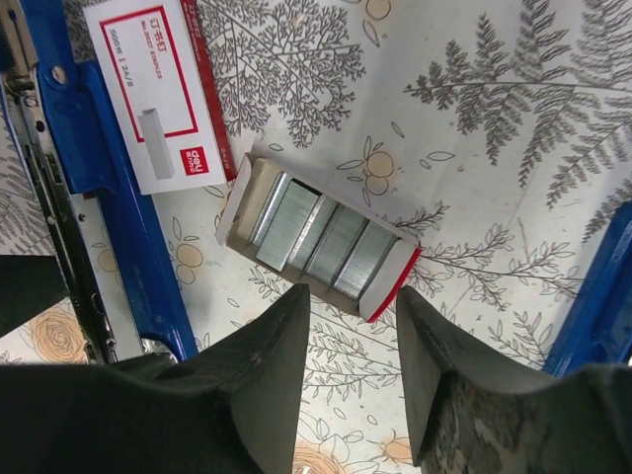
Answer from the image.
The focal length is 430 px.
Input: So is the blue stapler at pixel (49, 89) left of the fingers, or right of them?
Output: left
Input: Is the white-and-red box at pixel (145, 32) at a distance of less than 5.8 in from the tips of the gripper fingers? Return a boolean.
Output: True
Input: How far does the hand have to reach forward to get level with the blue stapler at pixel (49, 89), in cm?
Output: 5.3
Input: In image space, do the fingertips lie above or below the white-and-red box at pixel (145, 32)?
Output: Below
